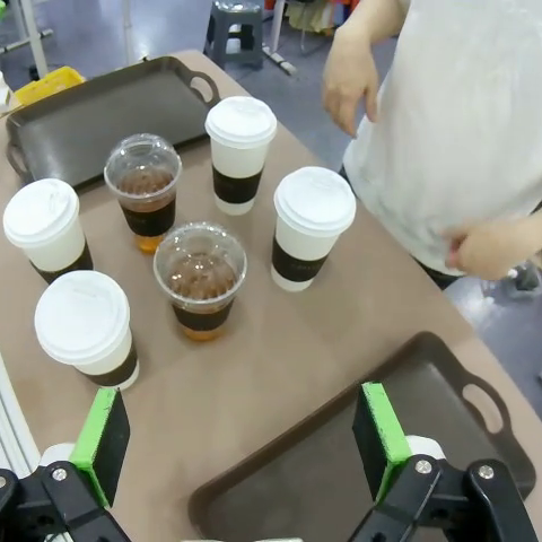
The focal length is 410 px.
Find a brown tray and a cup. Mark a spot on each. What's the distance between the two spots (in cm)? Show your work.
Brown tray: pixel (303, 488), depth: about 42.9 cm
Cup: pixel (242, 124), depth: about 47.8 cm
Difference in the image plane: about 43.7 cm
Depth difference = 47.8 - 42.9 = 4.9 cm
Total distance = sqrt(difference in the image plane^2 + depth difference^2) = sqrt(43.7^2 + 4.9^2) = 44.0 cm
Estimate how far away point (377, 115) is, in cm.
60.3
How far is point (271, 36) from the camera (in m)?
2.27
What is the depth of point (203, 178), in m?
0.65
